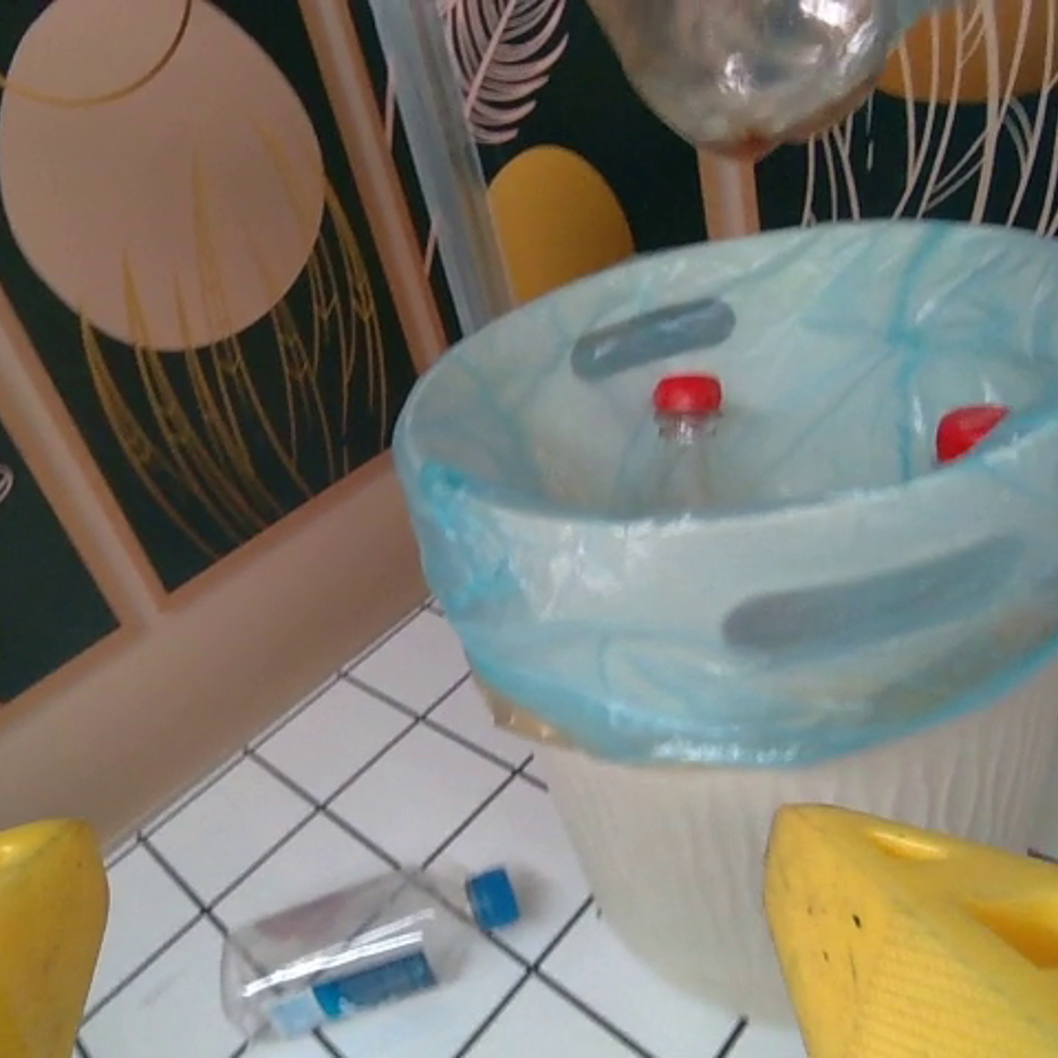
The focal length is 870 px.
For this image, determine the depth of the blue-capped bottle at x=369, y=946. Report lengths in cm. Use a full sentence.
Seen from the camera, the blue-capped bottle at x=369, y=946 lies at a depth of 46.2 centimeters.

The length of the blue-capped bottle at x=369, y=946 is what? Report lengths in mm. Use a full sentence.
End to end, the blue-capped bottle at x=369, y=946 spans about 163 millimeters.

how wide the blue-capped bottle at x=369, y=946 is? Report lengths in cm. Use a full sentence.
The blue-capped bottle at x=369, y=946 has a width of 6.2 centimeters.

